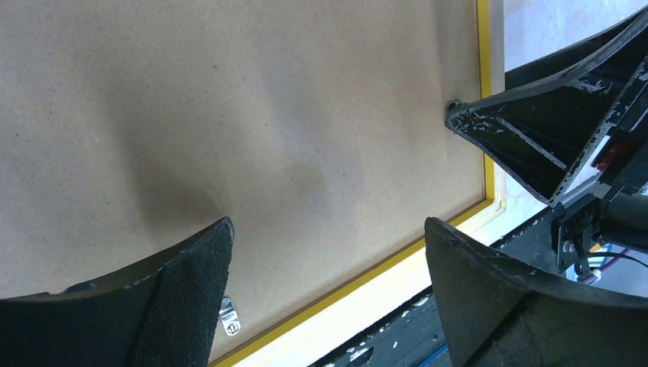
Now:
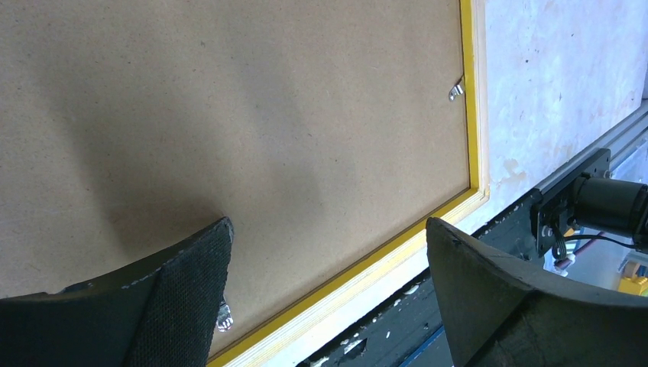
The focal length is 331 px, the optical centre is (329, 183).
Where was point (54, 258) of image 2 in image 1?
[78, 263]
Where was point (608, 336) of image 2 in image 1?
on the gripper
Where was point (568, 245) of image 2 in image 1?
[593, 262]
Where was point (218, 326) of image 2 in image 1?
[226, 330]
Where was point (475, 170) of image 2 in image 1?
[491, 182]
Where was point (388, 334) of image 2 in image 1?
[395, 344]
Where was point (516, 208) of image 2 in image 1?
[535, 222]
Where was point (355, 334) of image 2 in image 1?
[362, 343]
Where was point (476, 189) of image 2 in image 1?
[491, 201]
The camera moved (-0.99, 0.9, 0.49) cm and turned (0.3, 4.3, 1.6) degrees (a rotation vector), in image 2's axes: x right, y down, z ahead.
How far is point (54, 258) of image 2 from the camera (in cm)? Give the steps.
Match in image 1: (78, 263)
Lens distortion: small
With the camera's turn undone = (78, 263) rotated by (-0.3, -4.3, -1.6) degrees = (39, 278)
Shift in y = 278 − 258 = 20 px
Pixels from centre = 278 − 183 = 95 px
Depth = (focal length × move down − pixels from centre × move ahead) ÷ shift = (331 × 0.9 − 95 × 0.49) ÷ 20 = (297.9 − 46.55) ÷ 20 = 251.35 ÷ 20 = 12.6 cm
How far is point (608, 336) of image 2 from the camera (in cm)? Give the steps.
Match in image 1: it moves with the camera, so can't triangulate
Estimated depth ≈ 5.3 cm
